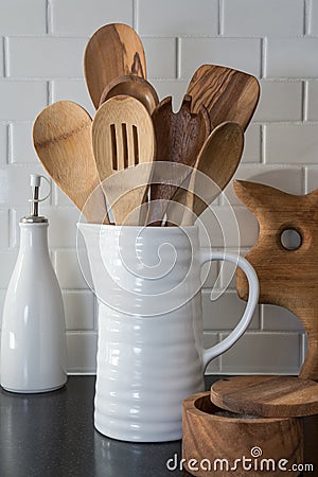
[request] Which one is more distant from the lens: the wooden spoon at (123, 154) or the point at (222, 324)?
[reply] the point at (222, 324)
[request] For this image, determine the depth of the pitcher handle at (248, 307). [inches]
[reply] 52.1 in
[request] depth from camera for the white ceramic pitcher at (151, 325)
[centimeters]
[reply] 128.2 cm
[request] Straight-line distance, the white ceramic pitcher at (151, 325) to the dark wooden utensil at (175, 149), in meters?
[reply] 0.219 m
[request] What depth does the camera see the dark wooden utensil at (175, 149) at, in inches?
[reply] 52.9 in
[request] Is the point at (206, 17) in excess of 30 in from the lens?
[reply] yes
